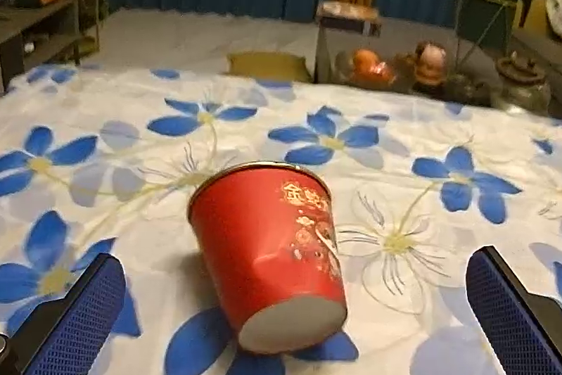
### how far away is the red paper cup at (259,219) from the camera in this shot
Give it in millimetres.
around 197 mm

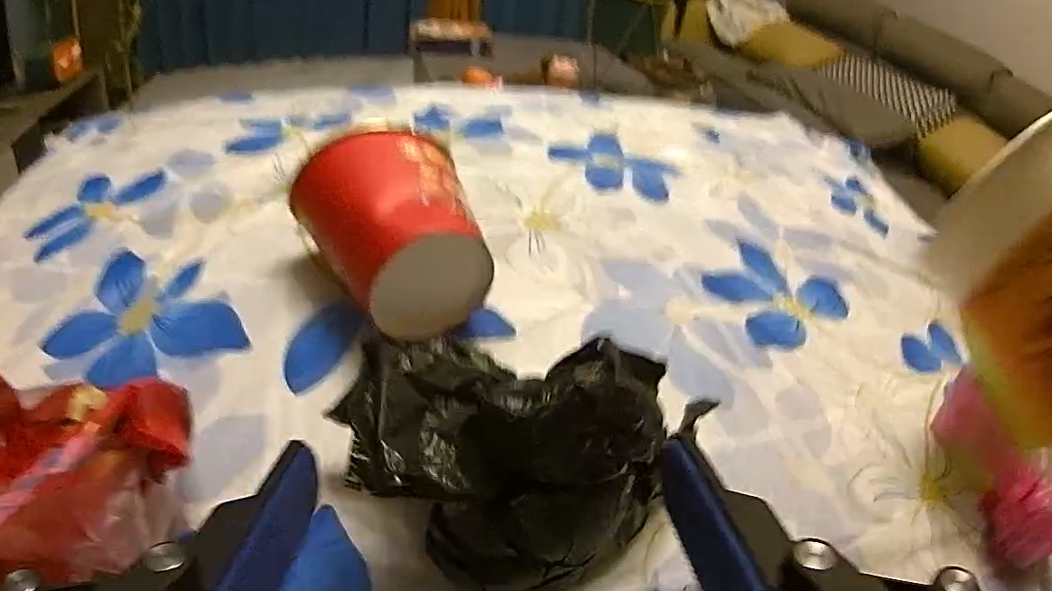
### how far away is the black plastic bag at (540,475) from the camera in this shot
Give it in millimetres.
around 108 mm

